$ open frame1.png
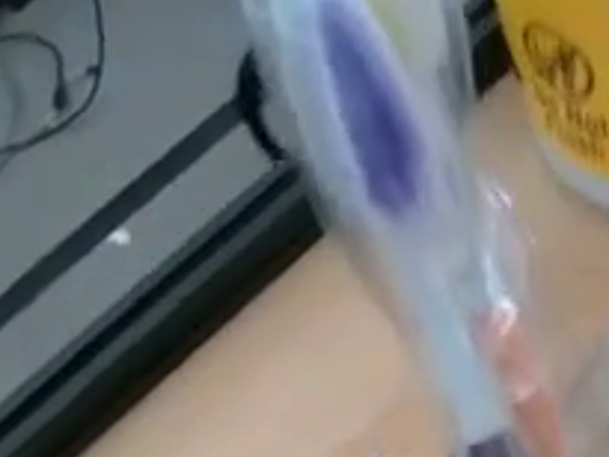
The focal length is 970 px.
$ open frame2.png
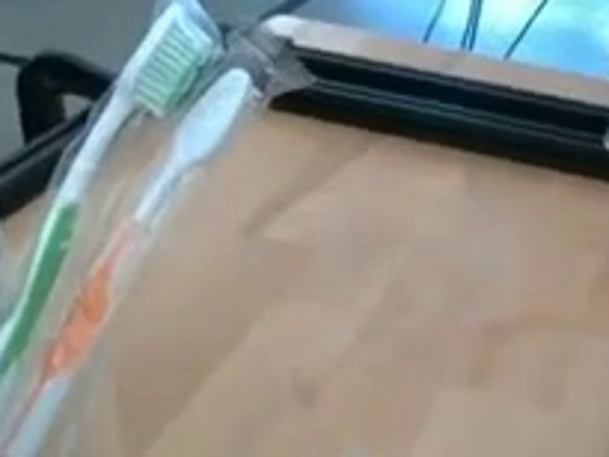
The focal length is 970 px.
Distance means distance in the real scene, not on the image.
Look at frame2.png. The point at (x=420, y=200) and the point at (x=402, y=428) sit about 0.20 metres from each other.
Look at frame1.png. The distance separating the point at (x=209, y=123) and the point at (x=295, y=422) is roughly 1.53 metres.
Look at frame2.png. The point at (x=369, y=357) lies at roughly 0.42 metres from the camera.
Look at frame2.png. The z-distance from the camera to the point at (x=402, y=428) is 0.38 metres.
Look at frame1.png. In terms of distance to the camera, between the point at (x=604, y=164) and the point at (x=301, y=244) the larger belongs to the point at (x=301, y=244).
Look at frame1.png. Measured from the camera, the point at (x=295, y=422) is 0.27 metres away.
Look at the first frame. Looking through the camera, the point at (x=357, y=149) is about 0.12 metres away.
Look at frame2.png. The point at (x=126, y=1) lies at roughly 3.48 metres from the camera.
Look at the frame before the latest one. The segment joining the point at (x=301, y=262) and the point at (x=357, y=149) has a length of 0.19 metres.
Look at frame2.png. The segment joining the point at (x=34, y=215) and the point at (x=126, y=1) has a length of 3.08 metres.
